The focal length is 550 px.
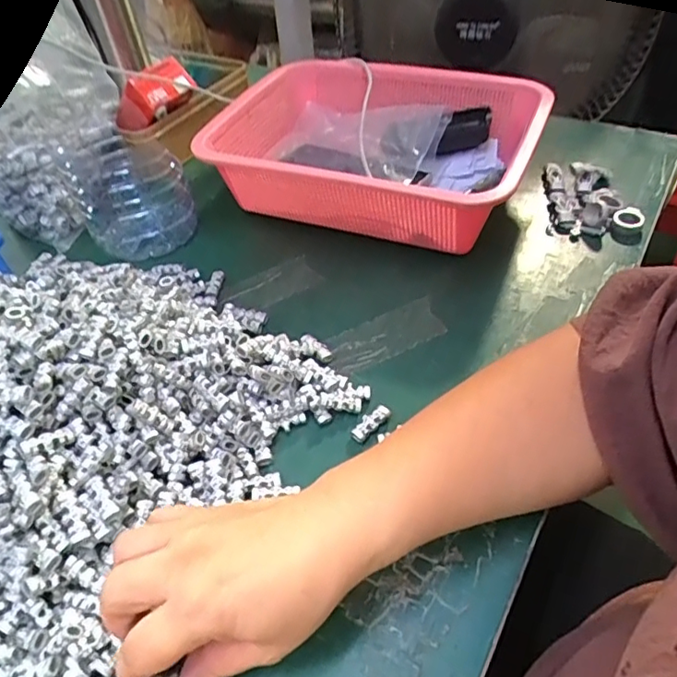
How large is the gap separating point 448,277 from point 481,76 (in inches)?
8.83

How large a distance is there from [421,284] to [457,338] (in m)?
0.06

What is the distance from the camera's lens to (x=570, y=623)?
0.38 metres

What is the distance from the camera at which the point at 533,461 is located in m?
0.29

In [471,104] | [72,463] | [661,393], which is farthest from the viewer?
[471,104]

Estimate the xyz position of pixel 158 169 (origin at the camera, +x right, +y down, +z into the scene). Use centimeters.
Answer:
(-17.1, -16.1, 52.0)

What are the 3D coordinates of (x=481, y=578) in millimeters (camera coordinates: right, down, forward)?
(80, 134, 306)

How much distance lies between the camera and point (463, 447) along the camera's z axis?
0.29 meters

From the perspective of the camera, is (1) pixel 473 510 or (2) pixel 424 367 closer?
(1) pixel 473 510

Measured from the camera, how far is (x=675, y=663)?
199 millimetres

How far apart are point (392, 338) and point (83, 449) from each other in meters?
0.23

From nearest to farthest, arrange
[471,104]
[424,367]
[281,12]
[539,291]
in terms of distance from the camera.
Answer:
1. [424,367]
2. [539,291]
3. [471,104]
4. [281,12]

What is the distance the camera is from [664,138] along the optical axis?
60.4cm

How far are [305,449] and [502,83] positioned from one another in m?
0.41

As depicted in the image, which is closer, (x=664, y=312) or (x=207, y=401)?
(x=664, y=312)

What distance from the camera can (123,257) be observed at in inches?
20.55

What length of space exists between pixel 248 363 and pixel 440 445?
0.524ft

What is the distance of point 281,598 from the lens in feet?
0.79

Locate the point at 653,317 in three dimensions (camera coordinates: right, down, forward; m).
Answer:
(0.159, -0.010, 0.276)

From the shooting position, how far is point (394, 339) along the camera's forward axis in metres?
0.43

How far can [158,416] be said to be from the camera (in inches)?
13.94

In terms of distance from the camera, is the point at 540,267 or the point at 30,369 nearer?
the point at 30,369

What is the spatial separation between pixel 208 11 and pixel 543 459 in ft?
6.65
